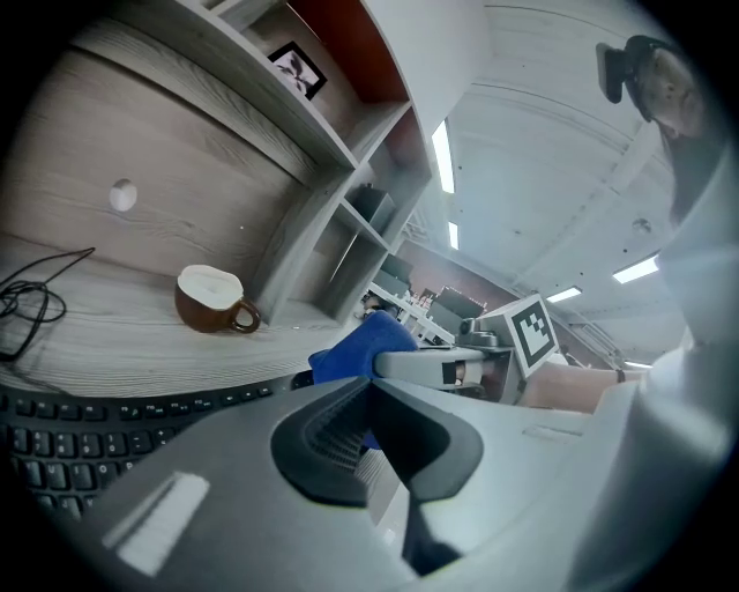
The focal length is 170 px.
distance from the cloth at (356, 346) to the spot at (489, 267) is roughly 5.387 meters
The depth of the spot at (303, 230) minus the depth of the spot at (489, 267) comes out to -3.971 meters.
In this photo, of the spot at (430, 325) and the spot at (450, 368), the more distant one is the spot at (430, 325).
